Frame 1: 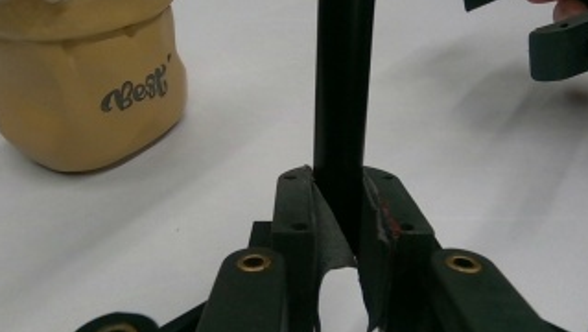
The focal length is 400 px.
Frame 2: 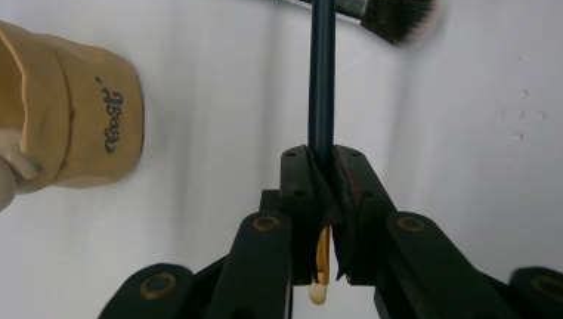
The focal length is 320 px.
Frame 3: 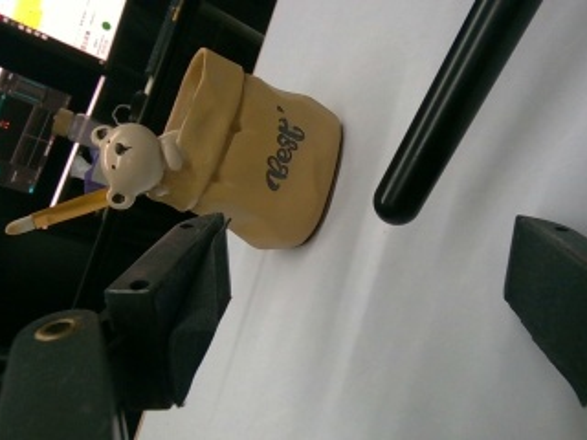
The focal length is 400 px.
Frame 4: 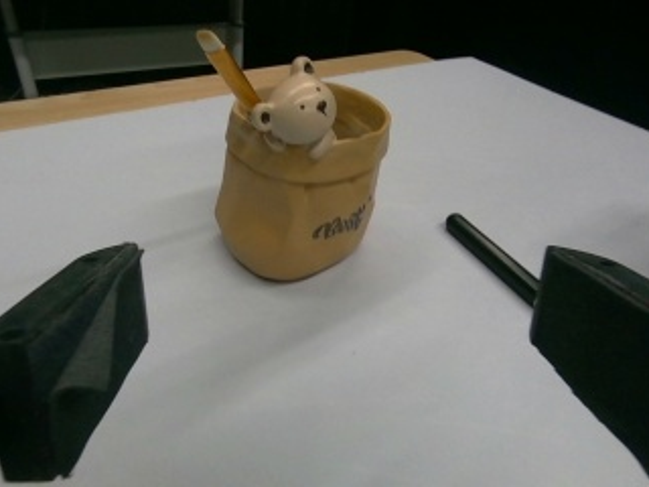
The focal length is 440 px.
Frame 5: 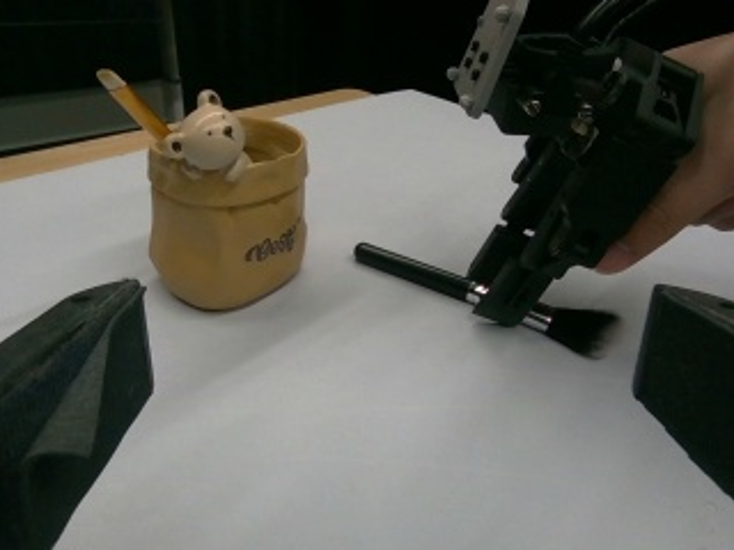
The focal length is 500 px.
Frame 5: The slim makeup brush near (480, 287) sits 28.1 cm from the camera.
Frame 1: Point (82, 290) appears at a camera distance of 13.5 cm.
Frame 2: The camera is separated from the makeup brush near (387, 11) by 15.5 cm.
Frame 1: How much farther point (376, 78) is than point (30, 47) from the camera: 12.2 cm.
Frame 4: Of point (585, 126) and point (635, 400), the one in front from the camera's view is point (635, 400).
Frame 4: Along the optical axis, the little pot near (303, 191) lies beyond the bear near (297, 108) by 3.0 cm.
